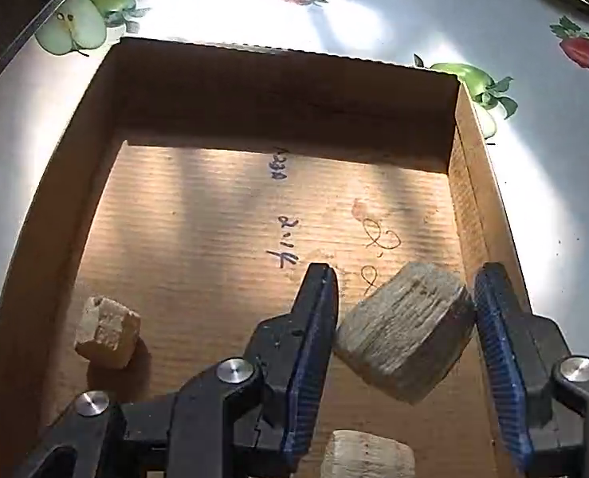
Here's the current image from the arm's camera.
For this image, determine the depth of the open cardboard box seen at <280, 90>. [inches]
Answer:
Roughly 10.7 in from the viewpoint.
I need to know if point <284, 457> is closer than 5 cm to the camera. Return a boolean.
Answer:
false
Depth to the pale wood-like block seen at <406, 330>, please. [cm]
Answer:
The depth is 11.1 cm.
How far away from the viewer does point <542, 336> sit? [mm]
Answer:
I'd say 87 mm.
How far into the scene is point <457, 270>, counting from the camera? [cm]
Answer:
It's roughly 23.5 cm from the lens.
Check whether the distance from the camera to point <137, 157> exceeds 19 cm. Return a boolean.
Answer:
true
